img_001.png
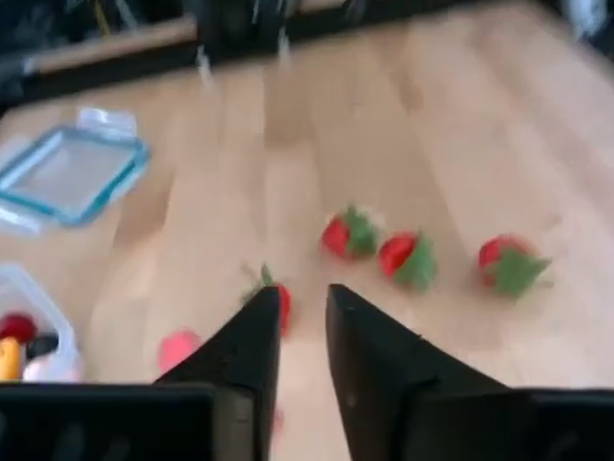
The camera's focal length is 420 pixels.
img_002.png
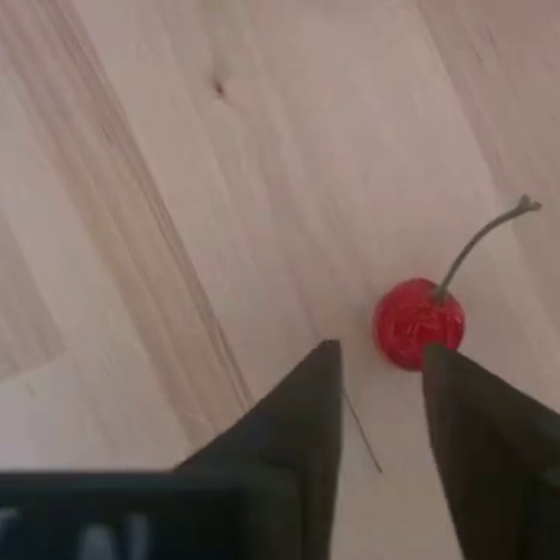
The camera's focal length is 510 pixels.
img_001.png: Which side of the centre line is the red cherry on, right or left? left
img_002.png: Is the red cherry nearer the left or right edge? right
